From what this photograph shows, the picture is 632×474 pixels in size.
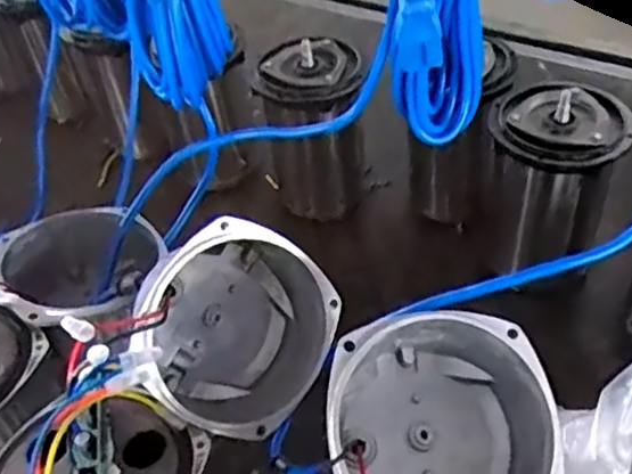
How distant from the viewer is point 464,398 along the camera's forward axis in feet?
1.550

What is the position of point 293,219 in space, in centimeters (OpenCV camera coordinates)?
(-2.9, -2.3, 91.5)

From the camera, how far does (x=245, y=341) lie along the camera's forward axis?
559 millimetres

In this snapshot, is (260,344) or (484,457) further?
(260,344)

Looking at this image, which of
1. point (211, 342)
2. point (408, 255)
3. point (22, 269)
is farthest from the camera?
point (408, 255)

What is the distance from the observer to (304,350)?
521mm

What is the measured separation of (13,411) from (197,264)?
0.168 m

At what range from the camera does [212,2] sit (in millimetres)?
621

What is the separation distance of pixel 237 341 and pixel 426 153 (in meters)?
0.427

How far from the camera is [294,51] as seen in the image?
878 millimetres

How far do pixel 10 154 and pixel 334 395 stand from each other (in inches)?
37.51

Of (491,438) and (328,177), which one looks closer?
(491,438)

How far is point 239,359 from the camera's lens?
559mm

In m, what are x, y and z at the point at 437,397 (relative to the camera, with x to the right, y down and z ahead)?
(0.081, 0.107, 0.471)

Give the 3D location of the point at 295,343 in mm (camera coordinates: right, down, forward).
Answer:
(-15, 80, 536)

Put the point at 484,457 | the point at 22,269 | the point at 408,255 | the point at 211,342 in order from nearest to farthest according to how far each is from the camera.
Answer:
1. the point at 484,457
2. the point at 211,342
3. the point at 22,269
4. the point at 408,255

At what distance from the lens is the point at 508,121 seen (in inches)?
28.36

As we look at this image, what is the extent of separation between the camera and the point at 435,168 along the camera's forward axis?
34.48 inches

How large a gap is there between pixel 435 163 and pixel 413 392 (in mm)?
456

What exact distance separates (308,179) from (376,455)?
0.501m

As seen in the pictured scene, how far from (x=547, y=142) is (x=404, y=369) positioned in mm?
333

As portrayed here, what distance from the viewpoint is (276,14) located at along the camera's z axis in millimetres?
1361

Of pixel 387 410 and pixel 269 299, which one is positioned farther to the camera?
pixel 269 299
